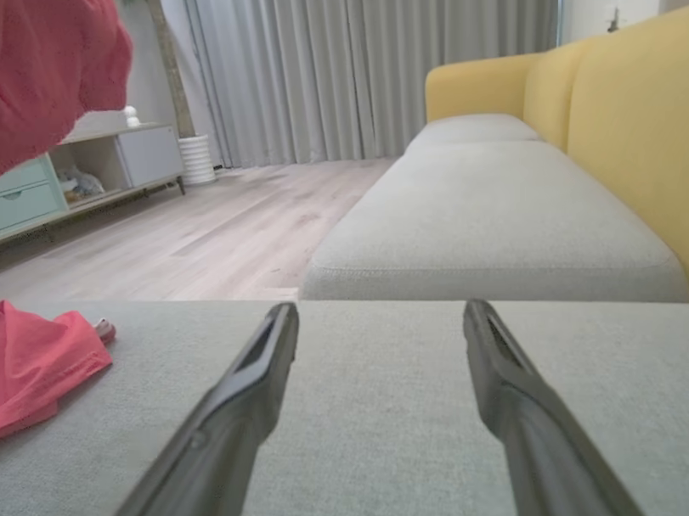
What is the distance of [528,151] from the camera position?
120.6cm

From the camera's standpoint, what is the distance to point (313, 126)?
375.6cm

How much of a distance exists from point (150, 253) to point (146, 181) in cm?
99.5

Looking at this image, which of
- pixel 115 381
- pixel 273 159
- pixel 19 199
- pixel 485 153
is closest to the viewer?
pixel 115 381

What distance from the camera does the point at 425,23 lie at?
3240 millimetres

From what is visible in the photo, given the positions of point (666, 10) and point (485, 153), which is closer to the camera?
point (485, 153)

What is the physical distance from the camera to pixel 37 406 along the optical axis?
11.76 inches

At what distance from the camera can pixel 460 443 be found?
22.6 centimetres

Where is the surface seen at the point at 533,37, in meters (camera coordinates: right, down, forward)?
(1.402, -1.642, 3.081)

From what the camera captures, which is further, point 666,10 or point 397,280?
point 666,10

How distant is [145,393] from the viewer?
0.318 m

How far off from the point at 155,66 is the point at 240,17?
828 millimetres

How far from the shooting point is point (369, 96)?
3.540 m

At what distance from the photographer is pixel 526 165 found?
3.309 ft

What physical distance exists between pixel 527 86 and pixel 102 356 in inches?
100.78

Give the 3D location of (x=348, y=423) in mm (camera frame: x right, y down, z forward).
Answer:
(3, 102, 253)

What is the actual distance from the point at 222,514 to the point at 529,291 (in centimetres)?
55.1

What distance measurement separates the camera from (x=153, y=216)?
8.470 ft

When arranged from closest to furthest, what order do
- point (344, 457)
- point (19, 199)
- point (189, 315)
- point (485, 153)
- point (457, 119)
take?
point (344, 457) < point (189, 315) < point (485, 153) < point (19, 199) < point (457, 119)

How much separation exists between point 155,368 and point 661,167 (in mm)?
807

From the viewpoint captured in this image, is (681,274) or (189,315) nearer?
(189,315)

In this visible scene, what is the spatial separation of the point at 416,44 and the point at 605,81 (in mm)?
2611

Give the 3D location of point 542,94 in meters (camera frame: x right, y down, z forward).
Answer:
(0.844, -0.699, 1.759)
